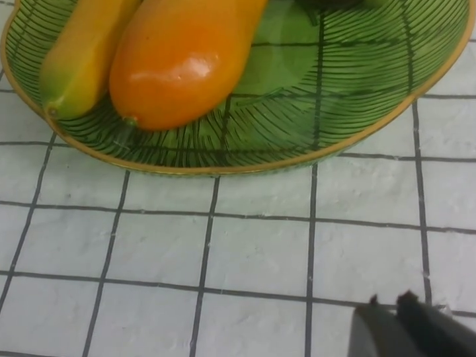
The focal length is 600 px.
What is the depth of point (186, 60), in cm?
29.2
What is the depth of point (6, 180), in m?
0.329
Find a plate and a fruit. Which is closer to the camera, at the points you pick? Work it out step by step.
Plate: pixel (342, 63), depth ≈ 33.1 cm
Fruit: pixel (184, 47), depth ≈ 29.3 cm
Depths: 29.3 < 33.1
Answer: fruit
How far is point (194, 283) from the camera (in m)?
0.275
